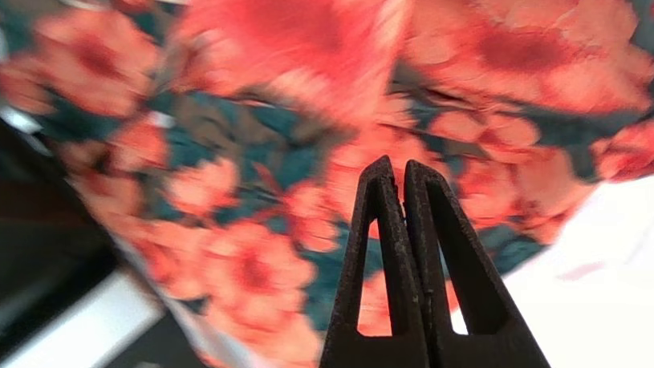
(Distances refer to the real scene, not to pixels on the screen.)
spatial distance the spot at pixel 140,93 to the spot at pixel 243,185: 123 mm
the spot at pixel 243,185 depth (from camera): 471 mm
the spot at pixel 557,285 distance from the spot at pixel 194,151: 348 mm
the spot at pixel 214,361 observed depth: 501 mm
the spot at pixel 137,212 distance from the spot at pixel 42,342: 143 mm
camera depth of the spot at pixel 137,212: 503 mm
estimated depth of the spot at pixel 194,151: 473 mm
